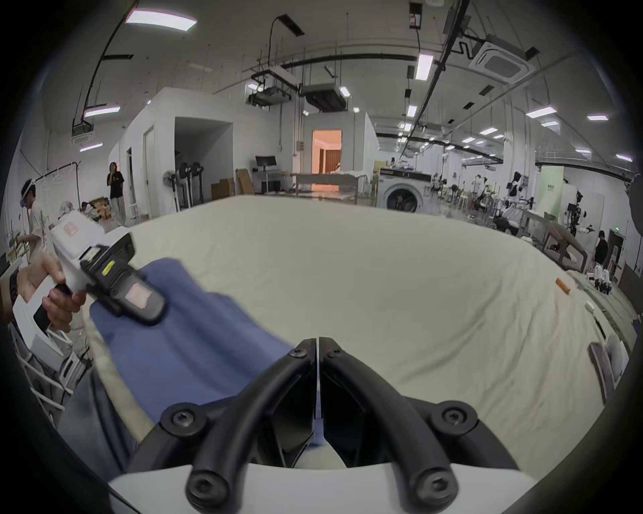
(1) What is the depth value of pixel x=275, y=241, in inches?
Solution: 19.3 inches
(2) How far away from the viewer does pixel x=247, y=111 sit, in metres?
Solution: 4.564 metres
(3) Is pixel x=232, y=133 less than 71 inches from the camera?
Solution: no
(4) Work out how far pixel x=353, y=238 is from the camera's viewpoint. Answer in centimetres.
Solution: 53.1 centimetres
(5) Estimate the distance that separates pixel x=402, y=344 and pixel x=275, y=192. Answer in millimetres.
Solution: 6480 millimetres
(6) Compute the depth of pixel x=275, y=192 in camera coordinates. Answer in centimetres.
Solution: 603.8 centimetres
